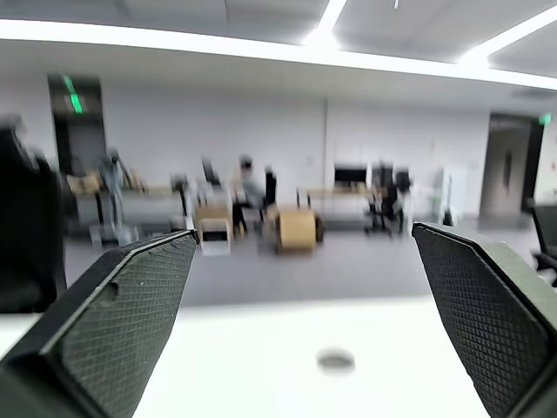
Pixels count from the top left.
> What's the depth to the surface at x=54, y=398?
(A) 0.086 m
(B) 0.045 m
B
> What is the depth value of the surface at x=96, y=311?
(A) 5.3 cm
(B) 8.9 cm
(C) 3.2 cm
A
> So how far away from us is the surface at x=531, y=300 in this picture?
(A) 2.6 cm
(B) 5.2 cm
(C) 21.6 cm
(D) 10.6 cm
B
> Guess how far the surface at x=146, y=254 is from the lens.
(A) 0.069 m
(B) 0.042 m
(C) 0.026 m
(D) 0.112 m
A
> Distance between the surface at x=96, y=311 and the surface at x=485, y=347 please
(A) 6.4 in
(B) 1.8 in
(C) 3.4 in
C
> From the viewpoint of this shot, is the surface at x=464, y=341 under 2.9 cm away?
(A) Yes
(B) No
B
